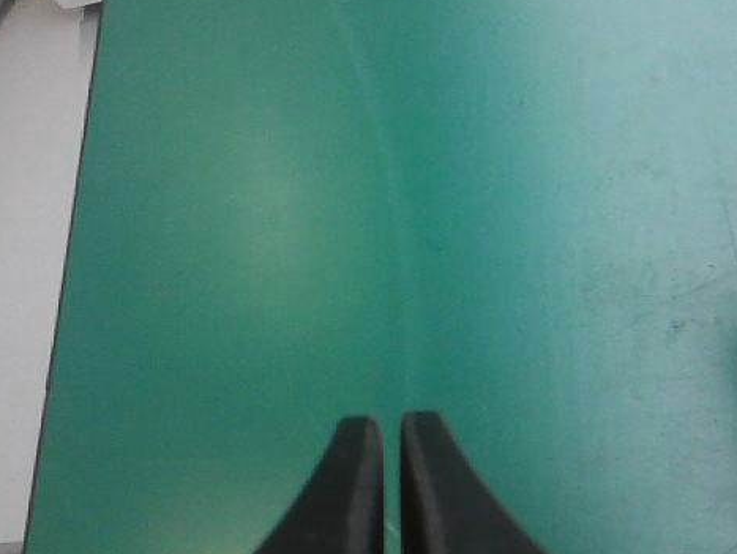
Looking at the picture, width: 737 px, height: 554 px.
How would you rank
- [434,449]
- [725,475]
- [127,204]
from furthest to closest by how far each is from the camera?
[127,204] > [725,475] > [434,449]

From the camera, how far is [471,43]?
426mm

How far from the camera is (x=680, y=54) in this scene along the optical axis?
0.390 metres

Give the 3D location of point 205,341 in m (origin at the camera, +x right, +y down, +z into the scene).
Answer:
(-0.084, 0.033, 0.406)

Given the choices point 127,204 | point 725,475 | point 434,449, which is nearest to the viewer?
point 434,449

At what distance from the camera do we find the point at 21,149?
1.745 feet

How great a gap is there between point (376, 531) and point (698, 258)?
30.2 centimetres

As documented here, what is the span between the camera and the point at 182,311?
16.33 inches

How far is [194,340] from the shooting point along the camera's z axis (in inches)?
16.04

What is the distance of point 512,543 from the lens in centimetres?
8.1

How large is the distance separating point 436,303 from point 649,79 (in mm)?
156

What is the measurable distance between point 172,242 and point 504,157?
185 mm

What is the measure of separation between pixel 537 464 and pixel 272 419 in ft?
0.424

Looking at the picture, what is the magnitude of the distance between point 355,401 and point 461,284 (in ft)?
0.252

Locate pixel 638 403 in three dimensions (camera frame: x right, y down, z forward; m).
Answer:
(0.119, 0.056, 0.343)

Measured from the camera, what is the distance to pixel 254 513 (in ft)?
1.213

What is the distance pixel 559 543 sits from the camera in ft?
1.095

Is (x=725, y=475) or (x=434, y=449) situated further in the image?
(x=725, y=475)

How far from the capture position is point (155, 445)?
1.287ft

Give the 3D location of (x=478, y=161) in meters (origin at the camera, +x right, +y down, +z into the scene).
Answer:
(0.057, -0.060, 0.403)

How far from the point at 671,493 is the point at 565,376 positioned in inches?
2.55

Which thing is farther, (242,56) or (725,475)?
(242,56)
